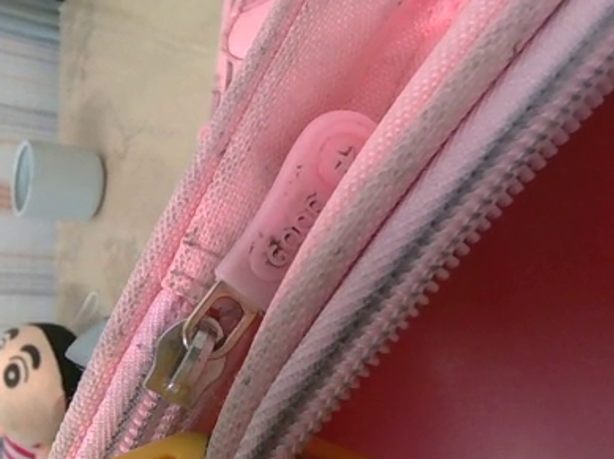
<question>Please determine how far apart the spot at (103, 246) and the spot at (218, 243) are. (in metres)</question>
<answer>0.536 metres</answer>
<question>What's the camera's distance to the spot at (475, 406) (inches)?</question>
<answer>5.3 inches</answer>
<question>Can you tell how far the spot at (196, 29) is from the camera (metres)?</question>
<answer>0.473 metres</answer>
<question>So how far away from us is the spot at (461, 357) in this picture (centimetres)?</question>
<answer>13.6 centimetres</answer>
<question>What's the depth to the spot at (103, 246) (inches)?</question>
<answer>23.2 inches</answer>
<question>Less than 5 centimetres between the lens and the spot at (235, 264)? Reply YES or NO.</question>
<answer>NO</answer>
